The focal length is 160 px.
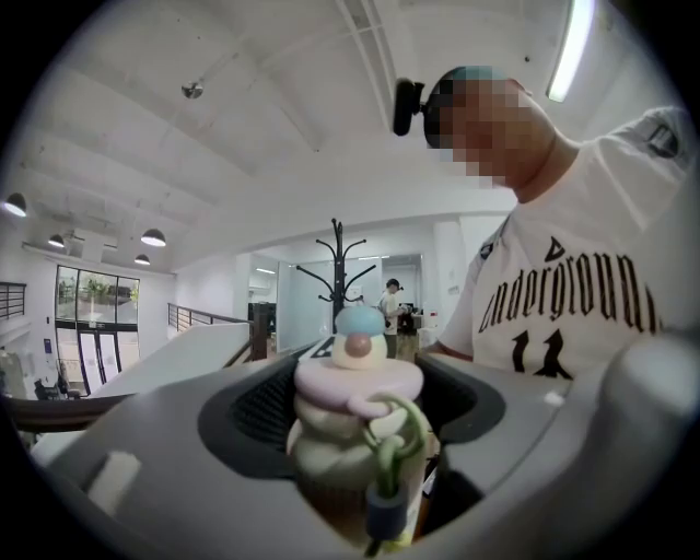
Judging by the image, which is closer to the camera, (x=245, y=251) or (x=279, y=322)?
(x=245, y=251)

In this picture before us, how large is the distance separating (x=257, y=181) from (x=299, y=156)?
0.962 meters

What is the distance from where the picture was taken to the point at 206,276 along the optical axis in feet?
10.616

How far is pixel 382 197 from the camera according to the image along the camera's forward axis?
1.705m

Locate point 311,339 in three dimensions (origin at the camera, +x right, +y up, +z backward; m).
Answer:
(-1.082, -1.585, -3.950)

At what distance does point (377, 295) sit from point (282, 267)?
2.611 metres

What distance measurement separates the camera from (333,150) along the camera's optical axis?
81.16 inches

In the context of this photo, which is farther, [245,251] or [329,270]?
[329,270]

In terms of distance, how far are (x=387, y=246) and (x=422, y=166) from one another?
6.848 ft

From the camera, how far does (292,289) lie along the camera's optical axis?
4369mm

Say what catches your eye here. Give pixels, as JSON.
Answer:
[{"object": "drink container", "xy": [352, 421]}]

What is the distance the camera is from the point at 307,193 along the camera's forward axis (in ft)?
6.850

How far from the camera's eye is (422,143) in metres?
1.631

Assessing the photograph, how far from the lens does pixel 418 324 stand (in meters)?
5.463

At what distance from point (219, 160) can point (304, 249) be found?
264.9 centimetres

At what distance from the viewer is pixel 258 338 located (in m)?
2.140

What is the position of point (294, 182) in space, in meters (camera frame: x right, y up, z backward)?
(-0.895, 1.435, -2.216)

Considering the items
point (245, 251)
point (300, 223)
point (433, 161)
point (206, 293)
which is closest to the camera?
point (433, 161)
